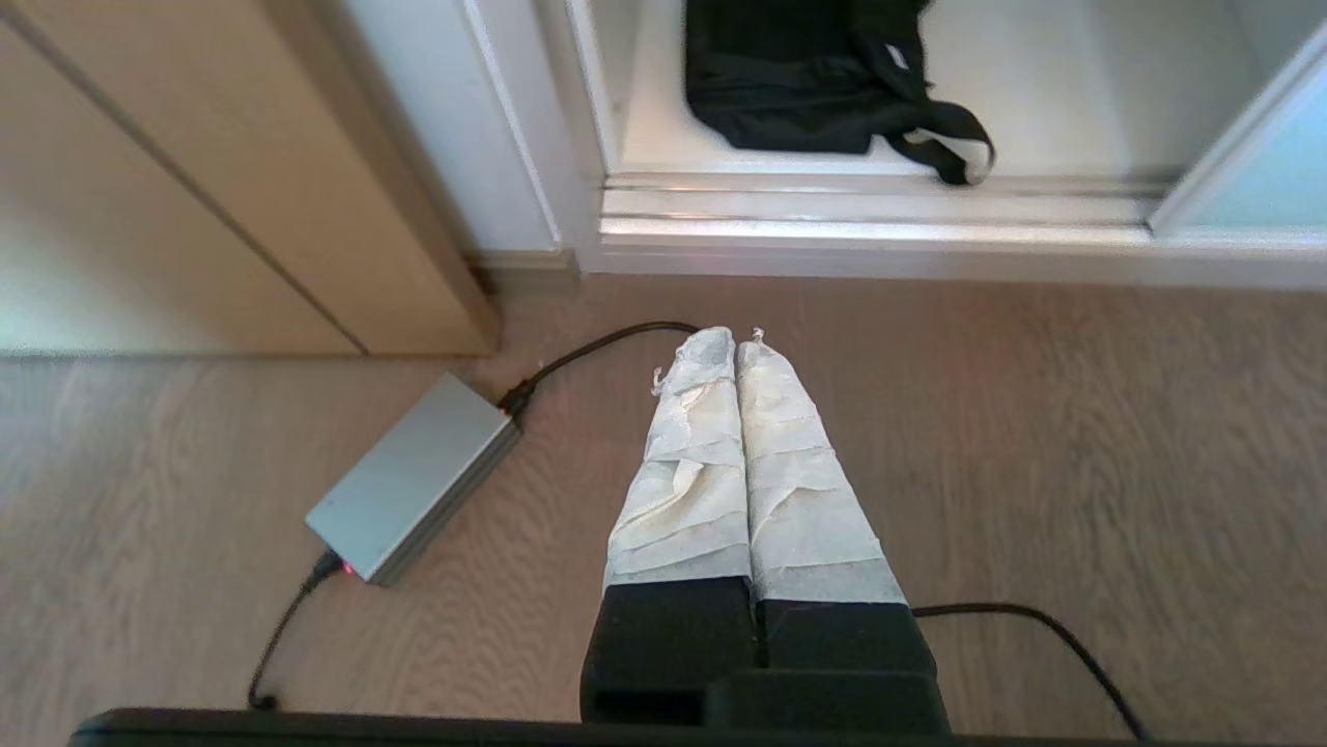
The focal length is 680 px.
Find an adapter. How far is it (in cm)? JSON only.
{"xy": [379, 515], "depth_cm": 70.0}
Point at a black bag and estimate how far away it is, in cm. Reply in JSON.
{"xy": [803, 65], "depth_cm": 76.2}
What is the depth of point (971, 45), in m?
0.881
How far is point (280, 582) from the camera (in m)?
0.743
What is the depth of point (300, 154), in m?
0.499
